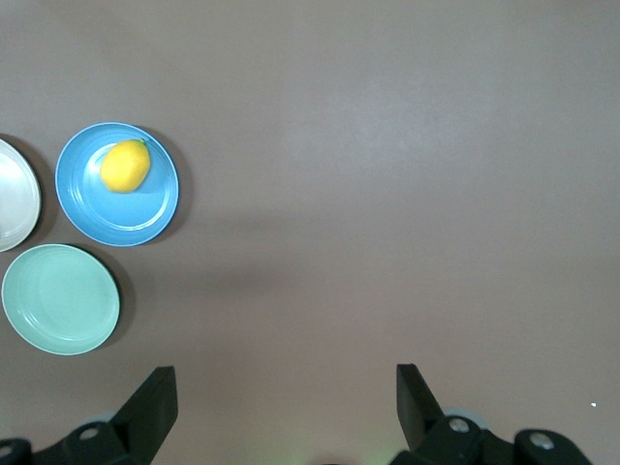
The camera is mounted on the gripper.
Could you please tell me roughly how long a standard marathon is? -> A standard marathon is about 42.2 kilometres long.
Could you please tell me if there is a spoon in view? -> No, there isn't a spoon.
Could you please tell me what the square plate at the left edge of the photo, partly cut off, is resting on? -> That plate is round, resting on a plain greyish surface.
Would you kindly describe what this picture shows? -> A yellow lemon sits on a blue plate beside a mint-green plate and a partly visible white plate on a greyish surface, with two black gripper fingers at the bottom edge.
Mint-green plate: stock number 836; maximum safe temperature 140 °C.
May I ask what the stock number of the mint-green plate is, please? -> The stock number of the mint-green plate is 836.
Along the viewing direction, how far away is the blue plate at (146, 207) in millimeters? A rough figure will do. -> 627
